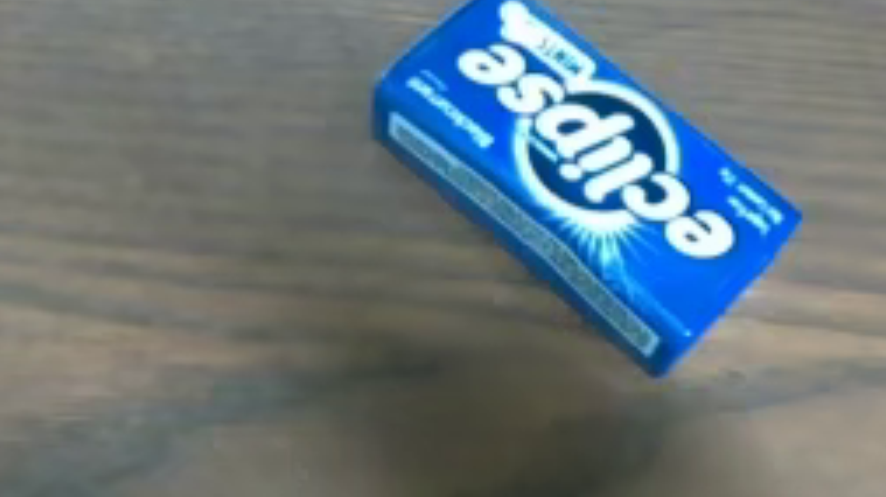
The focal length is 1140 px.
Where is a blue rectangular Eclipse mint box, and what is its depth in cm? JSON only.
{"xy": [604, 190], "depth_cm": 20.8}
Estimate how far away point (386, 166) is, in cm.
23.3
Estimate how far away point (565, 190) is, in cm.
20.8
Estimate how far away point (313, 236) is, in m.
0.23
